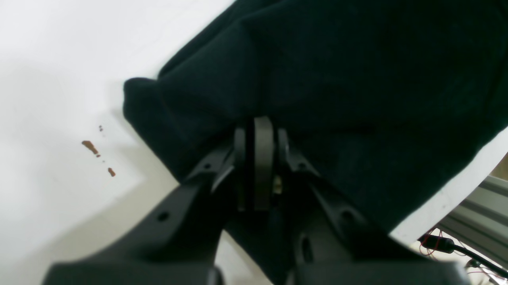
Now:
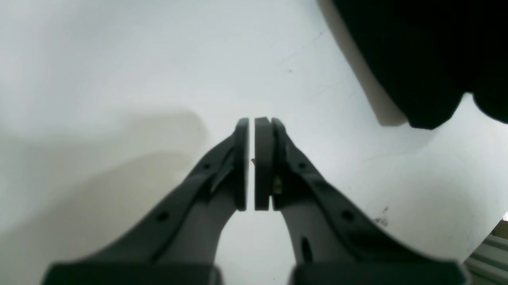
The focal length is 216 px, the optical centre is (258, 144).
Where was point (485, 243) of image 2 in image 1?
[481, 185]
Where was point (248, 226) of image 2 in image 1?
[111, 220]
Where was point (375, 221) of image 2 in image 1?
hidden
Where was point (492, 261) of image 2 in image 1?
[487, 207]
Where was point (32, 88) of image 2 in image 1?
out of view
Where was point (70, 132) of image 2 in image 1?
out of view
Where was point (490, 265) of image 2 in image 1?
[484, 213]
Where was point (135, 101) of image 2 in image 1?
out of view
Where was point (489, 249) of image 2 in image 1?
[485, 193]
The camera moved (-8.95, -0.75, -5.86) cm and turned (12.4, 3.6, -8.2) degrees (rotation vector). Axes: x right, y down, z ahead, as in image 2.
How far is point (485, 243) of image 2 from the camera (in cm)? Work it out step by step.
In image 1: (481, 185)
Lens distortion: too large to triangulate
Depth ≈ 27.3 cm
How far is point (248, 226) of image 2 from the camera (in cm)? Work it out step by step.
In image 1: (111, 220)
Lens distortion: small
With the camera's turn undone = (111, 220) rotated by (-12.4, -3.6, 8.2) degrees = (59, 256)
Parallax in x = 59 - 248 = -189 px
Pixels from centre = 59 - 258 = -199 px
Depth = (focal length × move right - pixels from centre × move ahead) / parallax = (216 × (-8.95) - (-199) × (-5.86)) / (-189) = (-1933.2 - 1166.14) / (-189) = -3099.34 / (-189) = 16.4 cm
